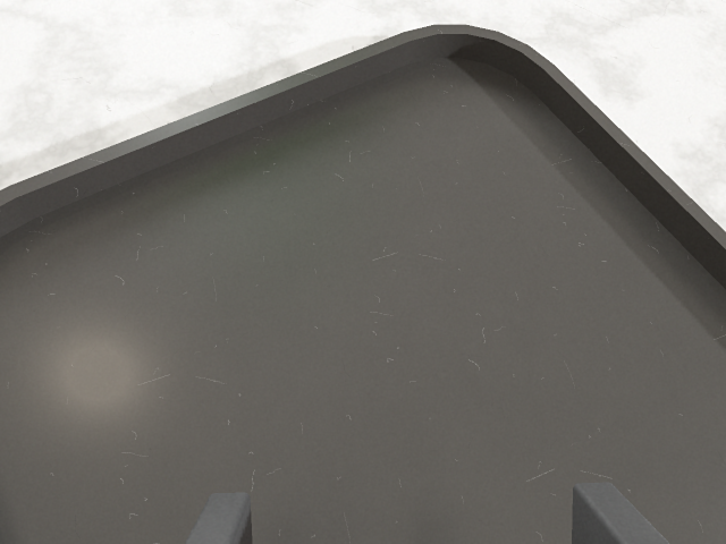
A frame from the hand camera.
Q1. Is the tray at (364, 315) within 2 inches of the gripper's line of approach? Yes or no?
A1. yes

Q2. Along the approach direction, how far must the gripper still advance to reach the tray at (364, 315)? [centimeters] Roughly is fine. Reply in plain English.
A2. In the gripper's forward direction, the gap from the tips to the tray at (364, 315) measures 10 centimeters.

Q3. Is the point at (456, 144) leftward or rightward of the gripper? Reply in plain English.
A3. The point at (456, 144) is positioned to the gripper's right.

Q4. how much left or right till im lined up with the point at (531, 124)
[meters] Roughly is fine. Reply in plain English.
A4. To be in line with the point at (531, 124), the fingertips should slide 0.07 meters to the right.

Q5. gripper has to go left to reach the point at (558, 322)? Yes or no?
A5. no

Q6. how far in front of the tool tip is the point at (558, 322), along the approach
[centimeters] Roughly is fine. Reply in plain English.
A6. Only counting the approach direction, the point at (558, 322) is forward of the fingertip plane by 10 centimeters.

